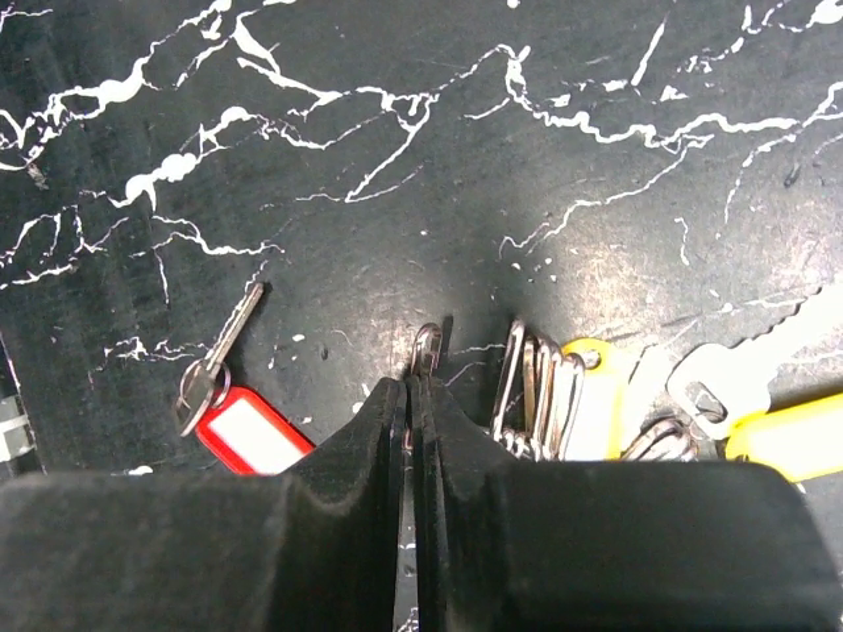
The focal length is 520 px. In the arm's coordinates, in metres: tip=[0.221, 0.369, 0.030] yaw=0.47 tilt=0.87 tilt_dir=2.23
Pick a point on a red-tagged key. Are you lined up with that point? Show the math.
Red-tagged key: at (250, 437)
Spot straight below the gripper: (403, 373)
Gap right in the picture ≈ -0.047 m
Gap up in the picture ≈ -0.020 m
Picture right, in the arm's axes = (cos(yaw), sin(yaw)) = (cos(0.47), sin(0.47)) = (0.892, 0.453)
Picture up, in the arm's axes = (-sin(yaw), cos(yaw)) = (-0.453, 0.892)
Move = gap right * picture right + gap up * picture up = -0.047 * (0.892, 0.453) + (-0.020) * (-0.453, 0.892) = (-0.033, -0.039) m
Target = tip + move = (0.221, 0.369) + (-0.033, -0.039) = (0.188, 0.330) m
Distance to move = sqrt((-0.033)^2 + (-0.039)^2) = 0.051 m
Lined up (within 0.02 m)? 0.051 >= 0.02, so no
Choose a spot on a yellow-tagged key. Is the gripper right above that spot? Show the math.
Yellow-tagged key: at (797, 440)
Spot straight below the gripper: (403, 373)
Gap right in the picture ≈ 0.111 m
Gap up in the picture ≈ -0.016 m
Picture right, in the arm's axes = (cos(yaw), sin(yaw)) = (cos(0.47), sin(0.47)) = (0.892, 0.453)
Picture up, in the arm's axes = (-sin(yaw), cos(yaw)) = (-0.453, 0.892)
Move = gap right * picture right + gap up * picture up = 0.111 * (0.892, 0.453) + (-0.016) * (-0.453, 0.892) = (0.106, 0.036) m
Target = tip + move = (0.221, 0.369) + (0.106, 0.036) = (0.327, 0.405) m
Distance to move = sqrt(0.106^2 + 0.036^2) = 0.112 m
Lined up (within 0.02 m)? 0.112 >= 0.02, so no
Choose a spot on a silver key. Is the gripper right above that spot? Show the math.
Silver key: at (198, 387)
Spot straight below the gripper: (403, 373)
Gap right in the picture ≈ -0.067 m
Gap up in the picture ≈ -0.005 m
Picture right, in the arm's axes = (cos(yaw), sin(yaw)) = (cos(0.47), sin(0.47)) = (0.892, 0.453)
Picture up, in the arm's axes = (-sin(yaw), cos(yaw)) = (-0.453, 0.892)
Move = gap right * picture right + gap up * picture up = -0.067 * (0.892, 0.453) + (-0.005) * (-0.453, 0.892) = (-0.057, -0.035) m
Target = tip + move = (0.221, 0.369) + (-0.057, -0.035) = (0.164, 0.334) m
Distance to move = sqrt((-0.057)^2 + (-0.035)^2) = 0.067 m
Lined up (within 0.02 m)? 0.067 >= 0.02, so no
